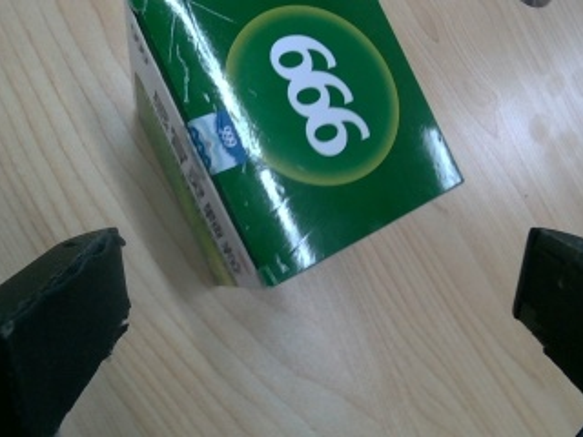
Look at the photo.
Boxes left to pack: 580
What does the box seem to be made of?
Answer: Glossy printed cardboard
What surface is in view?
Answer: It is a light wood-grain surface, like a tabletop.
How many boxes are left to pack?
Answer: 580 boxes
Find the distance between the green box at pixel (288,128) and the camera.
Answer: 10.7 centimeters
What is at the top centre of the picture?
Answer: It is a green box with a number printed on it.
